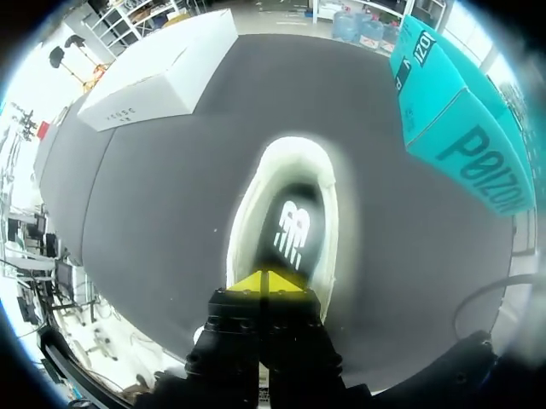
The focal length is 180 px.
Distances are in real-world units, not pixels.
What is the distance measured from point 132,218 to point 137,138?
162mm

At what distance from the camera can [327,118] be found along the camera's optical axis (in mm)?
228

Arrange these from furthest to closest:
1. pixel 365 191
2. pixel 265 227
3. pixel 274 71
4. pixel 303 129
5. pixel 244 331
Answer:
pixel 274 71 → pixel 303 129 → pixel 365 191 → pixel 265 227 → pixel 244 331

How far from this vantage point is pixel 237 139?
23.8cm

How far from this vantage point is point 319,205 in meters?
0.153

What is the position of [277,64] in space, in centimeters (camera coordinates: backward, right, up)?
(-26.1, 1.9, 26.7)

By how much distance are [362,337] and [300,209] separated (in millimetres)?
199

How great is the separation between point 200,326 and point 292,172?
0.229 meters

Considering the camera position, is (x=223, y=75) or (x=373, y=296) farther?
(x=223, y=75)

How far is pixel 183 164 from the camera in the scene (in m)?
0.242

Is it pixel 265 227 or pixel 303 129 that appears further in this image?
pixel 303 129

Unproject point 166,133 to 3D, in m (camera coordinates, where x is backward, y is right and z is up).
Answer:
(-0.260, -0.175, 0.127)

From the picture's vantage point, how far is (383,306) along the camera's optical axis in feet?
0.568

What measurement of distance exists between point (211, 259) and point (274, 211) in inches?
4.21

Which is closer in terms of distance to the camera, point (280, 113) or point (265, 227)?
point (265, 227)

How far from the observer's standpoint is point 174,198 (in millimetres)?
234

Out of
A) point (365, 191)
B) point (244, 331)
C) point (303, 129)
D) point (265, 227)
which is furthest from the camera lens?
point (303, 129)

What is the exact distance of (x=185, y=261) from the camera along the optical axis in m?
0.216

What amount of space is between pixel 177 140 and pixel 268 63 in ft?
0.729

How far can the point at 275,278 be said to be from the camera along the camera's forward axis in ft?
0.326

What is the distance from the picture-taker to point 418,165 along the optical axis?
0.198 metres

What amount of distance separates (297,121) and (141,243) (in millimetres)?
300

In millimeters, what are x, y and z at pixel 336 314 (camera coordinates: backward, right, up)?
(-181, 85, -134)
